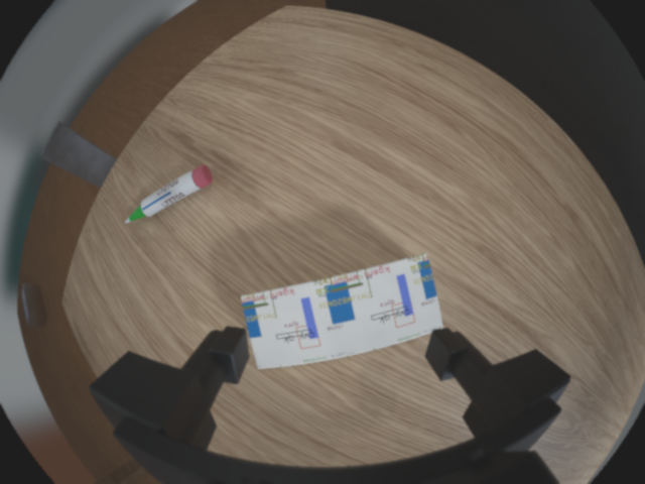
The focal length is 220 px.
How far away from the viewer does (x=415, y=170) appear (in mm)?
165

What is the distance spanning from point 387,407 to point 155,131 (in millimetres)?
381

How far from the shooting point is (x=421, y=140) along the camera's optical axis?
170mm

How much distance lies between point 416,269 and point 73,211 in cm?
245.8

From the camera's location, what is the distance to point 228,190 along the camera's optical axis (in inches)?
6.93

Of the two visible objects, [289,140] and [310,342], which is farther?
[289,140]

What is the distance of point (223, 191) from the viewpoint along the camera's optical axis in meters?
0.176

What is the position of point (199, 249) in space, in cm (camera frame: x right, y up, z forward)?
(-10.4, -0.6, 16.9)

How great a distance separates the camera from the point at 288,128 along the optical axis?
18.2 cm

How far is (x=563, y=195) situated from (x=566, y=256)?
7.4cm

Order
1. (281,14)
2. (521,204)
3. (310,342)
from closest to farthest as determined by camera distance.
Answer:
(310,342), (521,204), (281,14)

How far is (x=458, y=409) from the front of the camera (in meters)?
0.125

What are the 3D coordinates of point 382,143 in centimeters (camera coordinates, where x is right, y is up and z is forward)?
(5.1, 8.3, 17.2)

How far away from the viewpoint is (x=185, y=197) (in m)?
0.180

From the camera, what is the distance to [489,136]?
0.166m

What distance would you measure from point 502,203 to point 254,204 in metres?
0.216

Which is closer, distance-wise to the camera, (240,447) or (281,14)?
(240,447)
